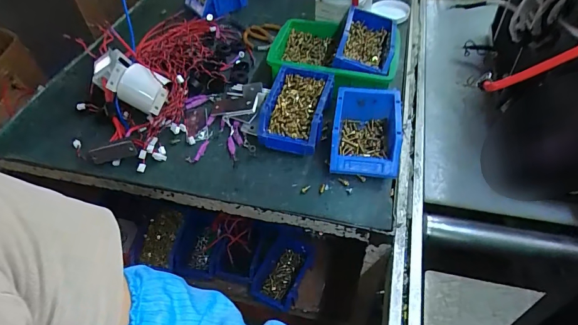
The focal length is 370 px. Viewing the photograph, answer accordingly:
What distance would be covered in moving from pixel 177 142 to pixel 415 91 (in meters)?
0.521

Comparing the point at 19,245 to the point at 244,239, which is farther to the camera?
the point at 244,239

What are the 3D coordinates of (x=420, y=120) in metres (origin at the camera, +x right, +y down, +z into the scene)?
(0.270, -0.086, 0.753)

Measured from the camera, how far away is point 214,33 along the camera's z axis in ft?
3.032

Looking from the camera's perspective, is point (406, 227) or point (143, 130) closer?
point (406, 227)

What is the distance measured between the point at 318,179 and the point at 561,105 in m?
0.426

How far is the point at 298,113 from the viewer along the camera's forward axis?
665mm

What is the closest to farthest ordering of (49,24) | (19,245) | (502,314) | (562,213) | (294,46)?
(19,245) → (502,314) → (562,213) → (294,46) → (49,24)

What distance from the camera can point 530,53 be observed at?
0.609 meters

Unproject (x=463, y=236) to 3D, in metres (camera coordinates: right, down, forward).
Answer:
(0.281, 0.119, 0.589)

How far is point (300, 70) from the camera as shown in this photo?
703mm

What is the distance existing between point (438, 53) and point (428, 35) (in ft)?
0.326

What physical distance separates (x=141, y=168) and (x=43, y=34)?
1039 millimetres

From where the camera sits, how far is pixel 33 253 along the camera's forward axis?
0.195 m

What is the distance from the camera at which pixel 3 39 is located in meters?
1.843

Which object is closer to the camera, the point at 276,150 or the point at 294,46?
the point at 276,150

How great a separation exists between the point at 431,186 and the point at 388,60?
0.255 metres

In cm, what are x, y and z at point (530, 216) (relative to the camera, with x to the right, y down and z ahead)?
(38.5, 8.7, 58.4)

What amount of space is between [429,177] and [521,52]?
0.265 metres

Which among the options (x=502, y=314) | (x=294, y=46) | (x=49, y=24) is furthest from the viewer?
(x=49, y=24)

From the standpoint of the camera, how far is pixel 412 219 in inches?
23.17

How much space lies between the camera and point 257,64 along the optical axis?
2.854 ft

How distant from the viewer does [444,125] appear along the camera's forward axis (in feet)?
2.435
